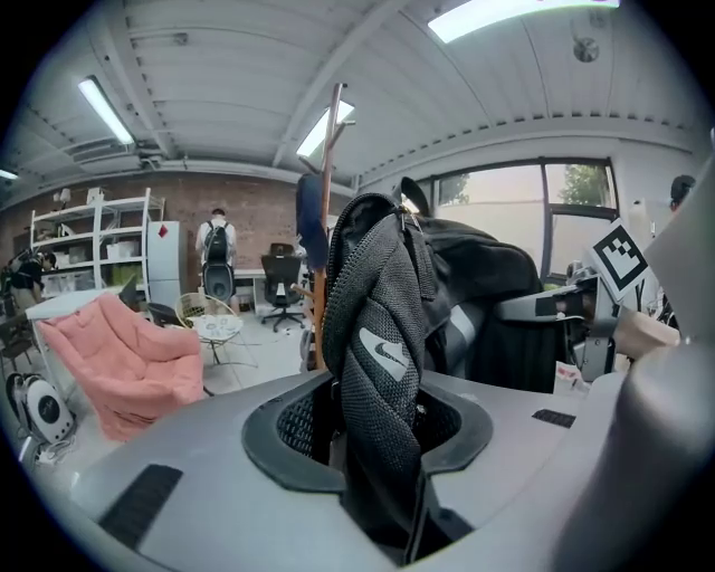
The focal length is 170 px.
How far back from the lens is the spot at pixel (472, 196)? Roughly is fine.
~83 in
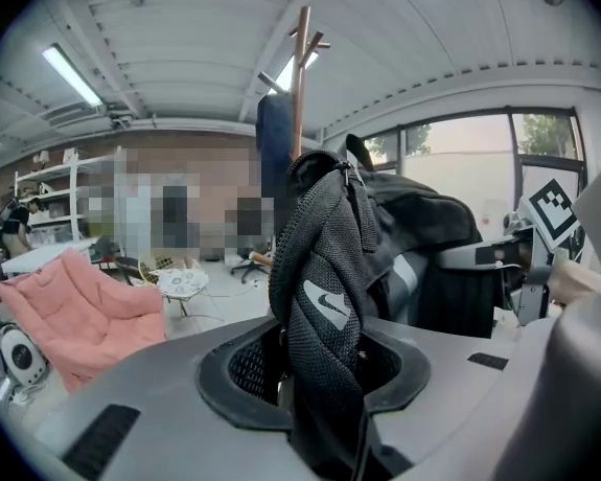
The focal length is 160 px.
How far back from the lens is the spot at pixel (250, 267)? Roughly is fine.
~93 in
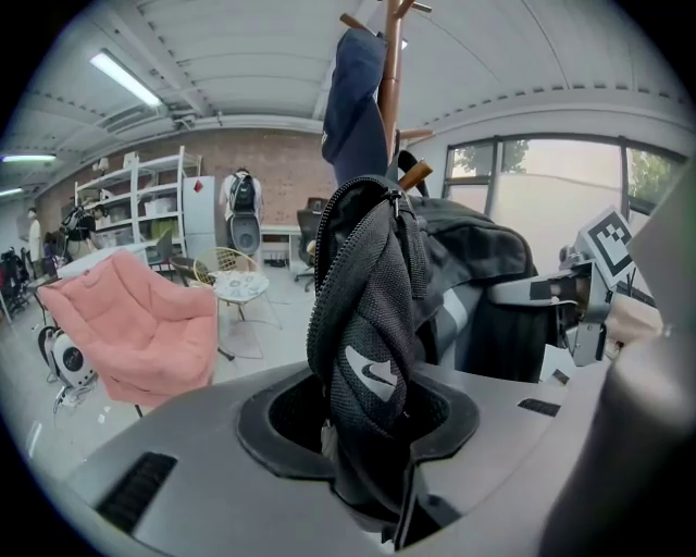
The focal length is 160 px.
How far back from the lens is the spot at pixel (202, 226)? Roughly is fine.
~74 in
